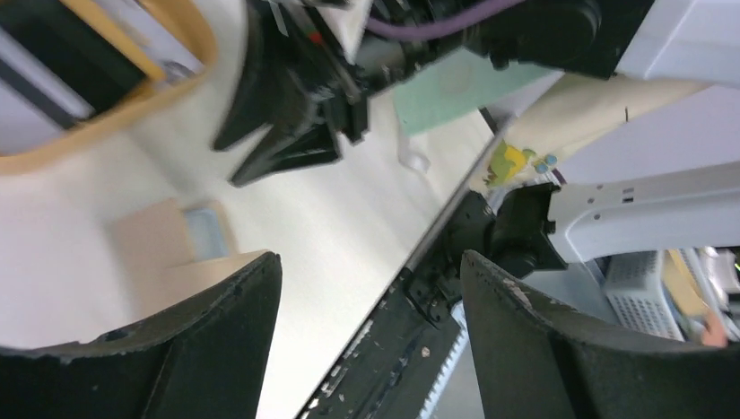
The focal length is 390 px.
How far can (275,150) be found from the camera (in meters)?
0.244

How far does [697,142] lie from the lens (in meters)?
0.544

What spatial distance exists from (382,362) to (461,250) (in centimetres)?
15.5

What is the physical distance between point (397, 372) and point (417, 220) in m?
0.173

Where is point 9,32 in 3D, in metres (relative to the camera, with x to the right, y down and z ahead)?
(-0.222, -0.109, 0.240)

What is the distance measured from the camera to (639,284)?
661 mm

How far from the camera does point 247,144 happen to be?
1.151 ft

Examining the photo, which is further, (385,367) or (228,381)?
(385,367)

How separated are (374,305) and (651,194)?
0.270m

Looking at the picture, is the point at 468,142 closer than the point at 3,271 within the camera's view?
No

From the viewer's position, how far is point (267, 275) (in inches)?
4.92

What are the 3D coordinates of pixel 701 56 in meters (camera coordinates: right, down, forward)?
(0.169, -0.078, 0.194)

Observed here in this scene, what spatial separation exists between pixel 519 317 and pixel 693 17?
193 millimetres

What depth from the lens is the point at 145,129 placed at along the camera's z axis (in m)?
0.303

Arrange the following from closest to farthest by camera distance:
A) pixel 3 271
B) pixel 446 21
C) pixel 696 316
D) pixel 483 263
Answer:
pixel 483 263 → pixel 446 21 → pixel 3 271 → pixel 696 316

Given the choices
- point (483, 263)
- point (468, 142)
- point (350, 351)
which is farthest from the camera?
point (468, 142)

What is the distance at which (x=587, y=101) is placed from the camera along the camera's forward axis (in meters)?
0.319

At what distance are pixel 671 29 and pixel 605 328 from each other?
0.619 feet

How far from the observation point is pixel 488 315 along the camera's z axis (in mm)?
109

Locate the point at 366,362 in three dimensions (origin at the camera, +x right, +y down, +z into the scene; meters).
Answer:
(-0.004, 0.152, 0.382)

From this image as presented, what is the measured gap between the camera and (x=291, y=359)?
339mm

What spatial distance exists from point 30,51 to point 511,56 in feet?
0.965

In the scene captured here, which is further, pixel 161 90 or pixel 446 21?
pixel 161 90
